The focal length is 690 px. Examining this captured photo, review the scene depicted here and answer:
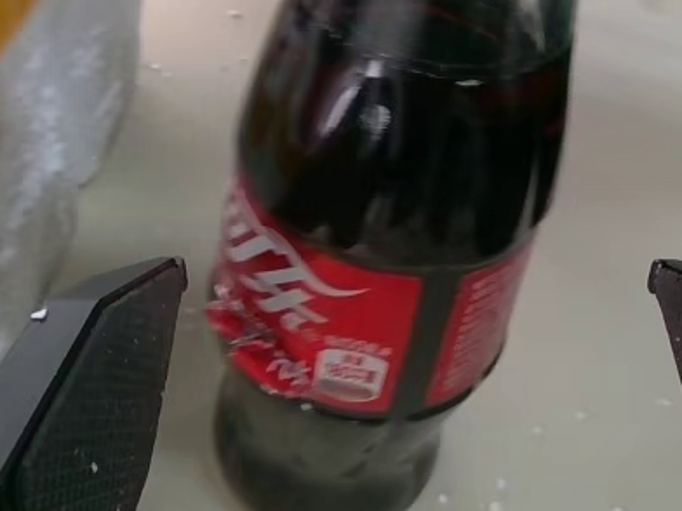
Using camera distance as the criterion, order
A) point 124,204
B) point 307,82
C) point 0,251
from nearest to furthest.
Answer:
1. point 307,82
2. point 0,251
3. point 124,204

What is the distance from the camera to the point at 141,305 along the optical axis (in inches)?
3.48

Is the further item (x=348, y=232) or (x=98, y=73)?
(x=98, y=73)

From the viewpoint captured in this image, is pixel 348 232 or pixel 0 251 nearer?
pixel 348 232

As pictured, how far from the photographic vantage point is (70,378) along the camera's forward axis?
68mm

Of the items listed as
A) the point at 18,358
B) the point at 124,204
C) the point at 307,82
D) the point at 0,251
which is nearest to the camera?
the point at 18,358

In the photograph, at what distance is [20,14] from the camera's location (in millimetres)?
147

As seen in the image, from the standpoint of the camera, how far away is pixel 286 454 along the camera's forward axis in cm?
14.5

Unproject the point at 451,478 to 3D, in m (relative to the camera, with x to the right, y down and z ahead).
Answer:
(0.030, 0.060, 0.185)

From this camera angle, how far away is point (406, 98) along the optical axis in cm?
8.9

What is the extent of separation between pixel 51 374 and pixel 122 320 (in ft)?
0.047

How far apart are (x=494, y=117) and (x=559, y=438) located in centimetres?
13.1

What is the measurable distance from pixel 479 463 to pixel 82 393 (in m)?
0.141

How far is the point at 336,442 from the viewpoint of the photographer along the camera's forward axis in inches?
5.34

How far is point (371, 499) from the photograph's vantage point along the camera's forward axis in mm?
164

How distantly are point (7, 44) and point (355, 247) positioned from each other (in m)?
0.097

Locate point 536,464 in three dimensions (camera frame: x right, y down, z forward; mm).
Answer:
(54, 58, 189)

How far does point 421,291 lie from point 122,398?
0.149 ft

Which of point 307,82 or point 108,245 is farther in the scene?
point 108,245

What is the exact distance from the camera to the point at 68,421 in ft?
0.221

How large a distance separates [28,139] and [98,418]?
121mm

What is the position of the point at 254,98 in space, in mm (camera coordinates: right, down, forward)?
(-13, -23, 101)

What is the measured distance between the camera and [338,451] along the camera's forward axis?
0.455 feet
